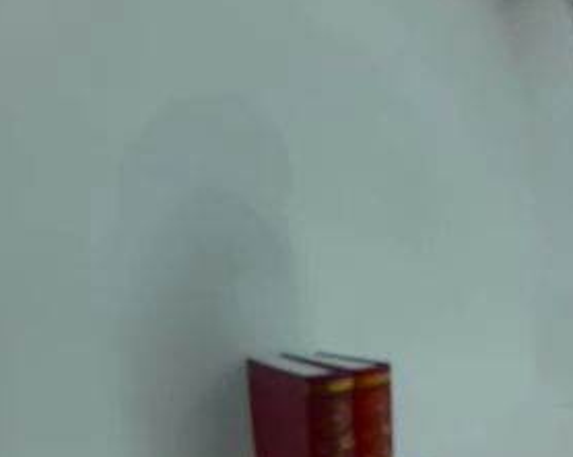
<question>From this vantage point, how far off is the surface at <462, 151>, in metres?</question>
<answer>0.701</answer>
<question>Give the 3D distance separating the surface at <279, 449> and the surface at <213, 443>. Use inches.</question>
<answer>4.2</answer>
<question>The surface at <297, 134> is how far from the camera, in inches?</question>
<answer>20.0</answer>
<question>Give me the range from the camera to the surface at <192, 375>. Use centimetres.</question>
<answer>36.9</answer>
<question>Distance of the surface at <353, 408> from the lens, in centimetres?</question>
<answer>26.2</answer>
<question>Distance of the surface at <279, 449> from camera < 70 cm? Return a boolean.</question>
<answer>True</answer>
